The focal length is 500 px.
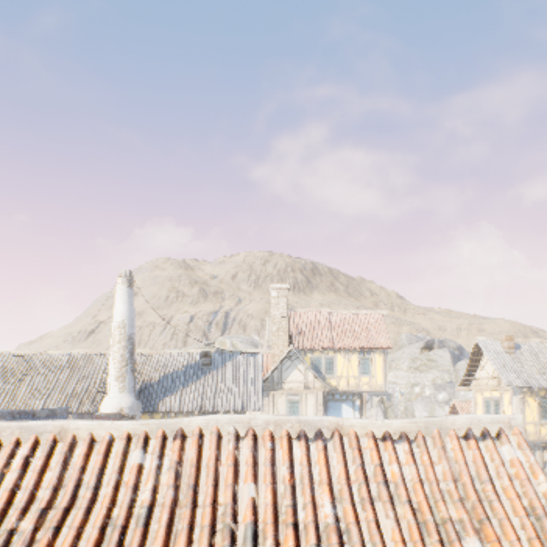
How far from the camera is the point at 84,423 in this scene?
5.18 m

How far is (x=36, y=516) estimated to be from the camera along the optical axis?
4.25m

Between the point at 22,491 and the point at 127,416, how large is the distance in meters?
17.2

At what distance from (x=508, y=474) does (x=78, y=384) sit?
71.9 ft

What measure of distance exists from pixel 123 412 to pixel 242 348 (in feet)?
168

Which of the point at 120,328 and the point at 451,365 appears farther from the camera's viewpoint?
the point at 451,365

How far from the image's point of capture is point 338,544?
4.04 meters

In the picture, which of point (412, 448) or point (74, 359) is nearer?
point (412, 448)

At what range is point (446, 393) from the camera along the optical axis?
64.1 metres

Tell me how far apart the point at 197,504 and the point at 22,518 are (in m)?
1.54

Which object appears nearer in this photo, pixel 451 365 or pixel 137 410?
pixel 137 410

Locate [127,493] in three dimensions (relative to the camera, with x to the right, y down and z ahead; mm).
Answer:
(-1380, 2099, 4489)

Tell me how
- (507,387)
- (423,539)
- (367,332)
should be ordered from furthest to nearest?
(367,332) > (507,387) > (423,539)

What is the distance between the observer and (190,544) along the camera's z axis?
4082 mm

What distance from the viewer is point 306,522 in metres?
4.26

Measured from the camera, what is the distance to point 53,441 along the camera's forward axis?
16.5 ft

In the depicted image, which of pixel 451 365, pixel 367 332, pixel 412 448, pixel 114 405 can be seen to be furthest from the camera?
pixel 451 365

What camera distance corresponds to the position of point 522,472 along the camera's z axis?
475cm

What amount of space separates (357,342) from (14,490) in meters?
31.0

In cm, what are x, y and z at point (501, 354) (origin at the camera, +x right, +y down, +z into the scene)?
(1335, 495, 2830)

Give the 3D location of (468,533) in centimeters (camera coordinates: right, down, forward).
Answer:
(178, 239, 418)

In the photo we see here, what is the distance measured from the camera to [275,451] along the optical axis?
16.4ft

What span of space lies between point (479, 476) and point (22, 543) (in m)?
4.31
